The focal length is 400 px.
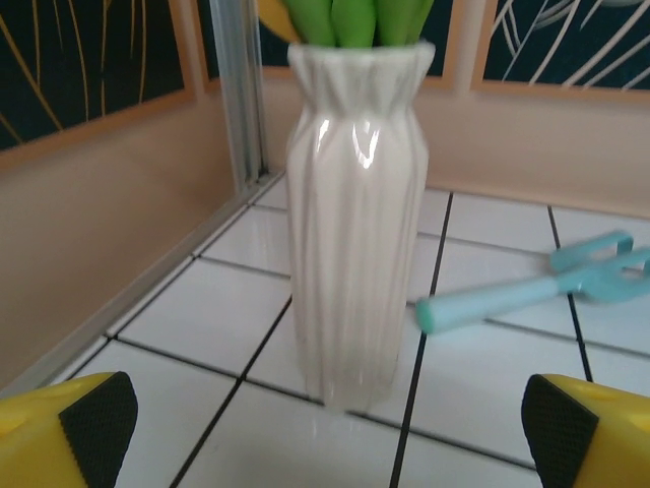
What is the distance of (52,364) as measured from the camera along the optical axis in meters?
0.25

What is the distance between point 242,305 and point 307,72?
7.85 inches

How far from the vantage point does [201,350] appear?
0.26 metres

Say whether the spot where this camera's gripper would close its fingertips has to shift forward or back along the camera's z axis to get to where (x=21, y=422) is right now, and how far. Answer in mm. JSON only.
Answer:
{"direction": "back", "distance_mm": 25}

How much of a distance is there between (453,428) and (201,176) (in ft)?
1.25

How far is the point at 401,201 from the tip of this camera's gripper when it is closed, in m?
0.08

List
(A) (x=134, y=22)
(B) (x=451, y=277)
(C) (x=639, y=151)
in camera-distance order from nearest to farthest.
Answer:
(B) (x=451, y=277) < (A) (x=134, y=22) < (C) (x=639, y=151)

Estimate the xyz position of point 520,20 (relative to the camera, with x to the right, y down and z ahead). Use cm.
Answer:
(19.0, -21.6, 38.2)

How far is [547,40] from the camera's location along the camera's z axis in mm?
382

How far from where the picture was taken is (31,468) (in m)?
0.06

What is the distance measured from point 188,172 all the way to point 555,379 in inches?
16.99

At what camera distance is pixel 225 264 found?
34.4cm

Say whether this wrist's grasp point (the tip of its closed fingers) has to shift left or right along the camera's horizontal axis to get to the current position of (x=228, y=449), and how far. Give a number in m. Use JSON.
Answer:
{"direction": "left", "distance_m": 0.051}

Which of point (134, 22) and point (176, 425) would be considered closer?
point (176, 425)

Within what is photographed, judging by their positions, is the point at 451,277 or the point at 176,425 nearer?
the point at 176,425

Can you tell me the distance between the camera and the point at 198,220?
1.584ft

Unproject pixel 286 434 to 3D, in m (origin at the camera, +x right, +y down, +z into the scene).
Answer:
(-0.019, 0.100, 0.213)

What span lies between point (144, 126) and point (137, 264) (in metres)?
0.13

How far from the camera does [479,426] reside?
0.22 m

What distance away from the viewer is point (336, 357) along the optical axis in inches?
7.78

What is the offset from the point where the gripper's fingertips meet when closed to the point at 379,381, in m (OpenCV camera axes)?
(0.029, 0.038, 0.120)

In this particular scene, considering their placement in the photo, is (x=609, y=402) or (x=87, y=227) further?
(x=87, y=227)

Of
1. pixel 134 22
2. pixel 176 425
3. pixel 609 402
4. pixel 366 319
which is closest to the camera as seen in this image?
pixel 609 402

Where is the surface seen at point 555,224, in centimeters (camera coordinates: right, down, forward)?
(22.8, -2.2, 39.2)

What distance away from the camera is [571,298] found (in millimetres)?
301

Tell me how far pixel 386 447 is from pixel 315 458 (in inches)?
1.46

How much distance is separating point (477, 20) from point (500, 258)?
0.780 feet
